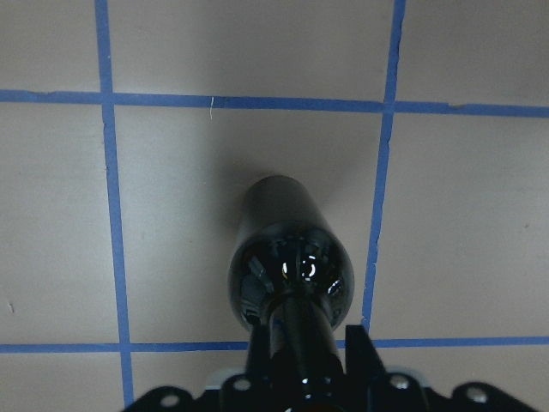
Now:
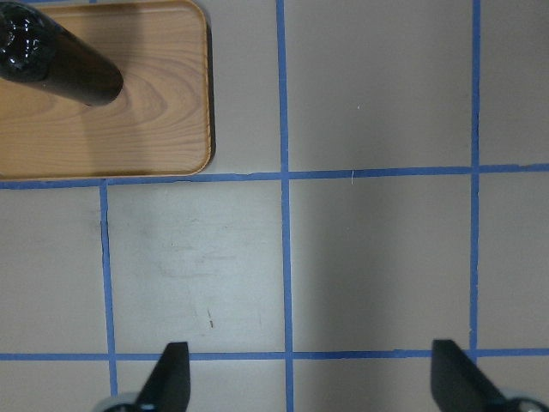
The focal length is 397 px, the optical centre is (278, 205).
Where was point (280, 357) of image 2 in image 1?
[112, 350]
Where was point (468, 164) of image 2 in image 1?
[380, 99]
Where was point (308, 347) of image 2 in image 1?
[152, 337]
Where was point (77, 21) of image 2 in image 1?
out of view
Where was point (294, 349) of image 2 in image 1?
[132, 340]
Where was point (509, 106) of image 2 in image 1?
[447, 13]
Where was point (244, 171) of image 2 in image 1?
[42, 86]
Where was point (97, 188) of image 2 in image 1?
out of view
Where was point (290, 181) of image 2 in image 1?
[116, 106]
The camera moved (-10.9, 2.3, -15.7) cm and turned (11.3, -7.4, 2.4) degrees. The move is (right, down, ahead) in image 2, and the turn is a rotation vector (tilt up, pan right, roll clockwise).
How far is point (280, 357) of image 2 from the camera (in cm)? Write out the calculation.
Same point in image 1: (112, 350)
Lens distortion: small
Without the rotation = (112, 350) rotated by (-11.3, 7.4, -2.4) degrees = (165, 444)
Parallax in x = 165 - 280 = -115 px
Pixels from centre = 165 - 278 = -113 px
Depth = (focal length * move right - pixels from centre * move ahead) / parallax = (397 * (-10.9) - (-113) * (-15.7)) / (-115) = (-4327.3 - 1774.1) / (-115) = -6101.4 / (-115) = 53.1 cm
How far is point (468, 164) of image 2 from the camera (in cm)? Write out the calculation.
Same point in image 1: (380, 99)
Lens distortion: small
Without the rotation = (380, 99) rotated by (-11.3, 7.4, -2.4) degrees = (429, 172)
Parallax in x = 429 - 468 = -39 px
Pixels from centre = 429 - 278 = 151 px
Depth = (focal length * move right - pixels from centre * move ahead) / parallax = (397 * (-10.9) - 151 * (-15.7)) / (-39) = (-4327.3 - (-2370.7)) / (-39) = -1956.6 / (-39) = 50.2 cm
